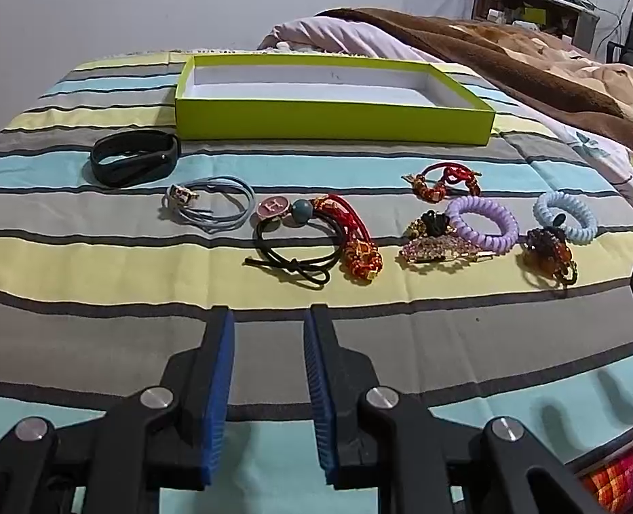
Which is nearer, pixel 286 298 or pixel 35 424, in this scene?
pixel 35 424

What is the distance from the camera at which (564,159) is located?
13.88 inches

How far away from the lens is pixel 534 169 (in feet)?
1.093

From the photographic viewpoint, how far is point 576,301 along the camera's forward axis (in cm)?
21.0

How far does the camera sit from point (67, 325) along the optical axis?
162 mm

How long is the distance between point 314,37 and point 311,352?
79.5cm

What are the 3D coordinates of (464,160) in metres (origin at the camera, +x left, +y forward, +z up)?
(-0.125, 0.328, 0.077)

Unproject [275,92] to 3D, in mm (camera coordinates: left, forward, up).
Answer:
(40, 400, 167)

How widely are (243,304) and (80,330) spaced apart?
0.076 m

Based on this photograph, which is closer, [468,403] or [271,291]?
[468,403]

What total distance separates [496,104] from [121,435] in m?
0.511

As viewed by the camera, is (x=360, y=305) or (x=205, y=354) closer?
(x=205, y=354)

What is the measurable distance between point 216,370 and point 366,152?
0.261m

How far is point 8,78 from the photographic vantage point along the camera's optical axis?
92.9 centimetres

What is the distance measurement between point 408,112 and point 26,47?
1.218 metres

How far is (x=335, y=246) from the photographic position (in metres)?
0.227

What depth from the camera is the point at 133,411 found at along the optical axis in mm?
72

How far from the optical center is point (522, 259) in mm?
238

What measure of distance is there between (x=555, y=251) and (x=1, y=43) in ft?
4.542

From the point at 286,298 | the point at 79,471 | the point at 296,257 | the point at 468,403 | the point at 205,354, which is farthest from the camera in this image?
the point at 296,257

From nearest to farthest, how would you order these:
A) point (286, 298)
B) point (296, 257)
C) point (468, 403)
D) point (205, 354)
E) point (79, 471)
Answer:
1. point (79, 471)
2. point (205, 354)
3. point (468, 403)
4. point (286, 298)
5. point (296, 257)

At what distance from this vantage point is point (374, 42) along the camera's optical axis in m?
0.696

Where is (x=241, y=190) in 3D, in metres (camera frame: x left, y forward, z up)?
(0.047, 0.259, 0.042)
